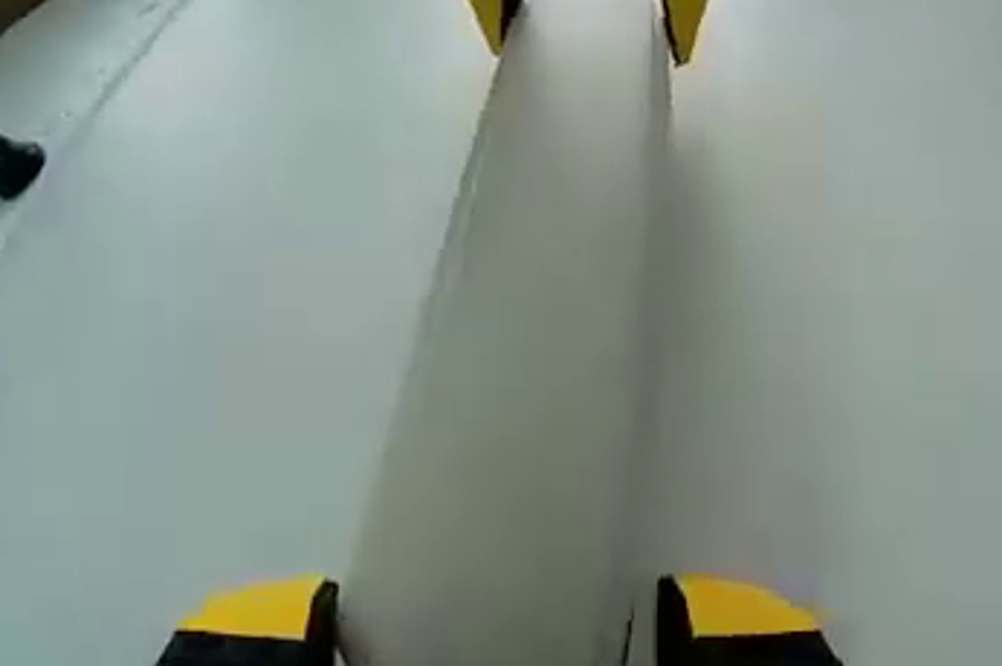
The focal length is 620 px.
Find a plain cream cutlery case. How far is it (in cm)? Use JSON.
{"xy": [528, 383], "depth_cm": 11.9}
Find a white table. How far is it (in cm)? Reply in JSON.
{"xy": [166, 354], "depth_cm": 18.6}
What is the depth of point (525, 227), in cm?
13.8
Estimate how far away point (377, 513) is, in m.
0.110
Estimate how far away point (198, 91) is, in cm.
27.4
